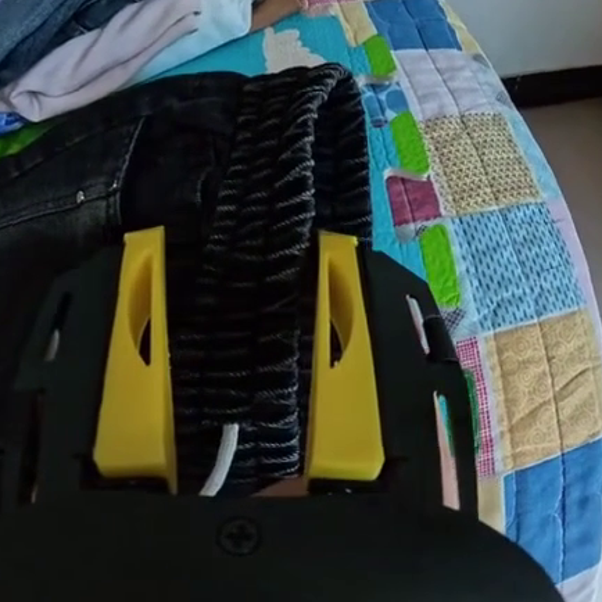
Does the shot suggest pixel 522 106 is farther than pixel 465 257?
Yes

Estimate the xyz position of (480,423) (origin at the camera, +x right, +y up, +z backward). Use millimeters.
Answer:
(95, -66, -194)

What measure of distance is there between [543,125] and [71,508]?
47.55 inches

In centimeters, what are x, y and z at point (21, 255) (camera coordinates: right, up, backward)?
(-20.6, 2.7, -23.9)

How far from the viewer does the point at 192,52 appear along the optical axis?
27.8 centimetres

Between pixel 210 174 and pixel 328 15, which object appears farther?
pixel 328 15

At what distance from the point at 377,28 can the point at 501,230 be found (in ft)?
0.65

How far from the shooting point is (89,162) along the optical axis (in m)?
0.24

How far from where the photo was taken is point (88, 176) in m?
0.23

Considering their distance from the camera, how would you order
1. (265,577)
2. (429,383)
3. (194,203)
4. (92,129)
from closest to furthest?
(265,577)
(429,383)
(194,203)
(92,129)

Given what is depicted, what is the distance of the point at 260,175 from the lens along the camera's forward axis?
183mm

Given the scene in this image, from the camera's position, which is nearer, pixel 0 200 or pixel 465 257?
pixel 465 257

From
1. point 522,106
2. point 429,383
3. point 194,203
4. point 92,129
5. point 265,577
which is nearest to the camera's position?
point 265,577

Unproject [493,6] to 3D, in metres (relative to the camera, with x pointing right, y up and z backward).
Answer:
(0.419, 0.565, -0.598)

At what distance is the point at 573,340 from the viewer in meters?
0.21

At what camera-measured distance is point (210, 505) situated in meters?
0.05

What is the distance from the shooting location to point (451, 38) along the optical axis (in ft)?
0.92

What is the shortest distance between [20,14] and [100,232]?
0.21 meters

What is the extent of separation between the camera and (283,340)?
16.1 cm

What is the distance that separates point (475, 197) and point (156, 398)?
233 mm

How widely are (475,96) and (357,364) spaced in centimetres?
27.2

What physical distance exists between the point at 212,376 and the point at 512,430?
15.9 centimetres

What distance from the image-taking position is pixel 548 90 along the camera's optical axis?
850 millimetres
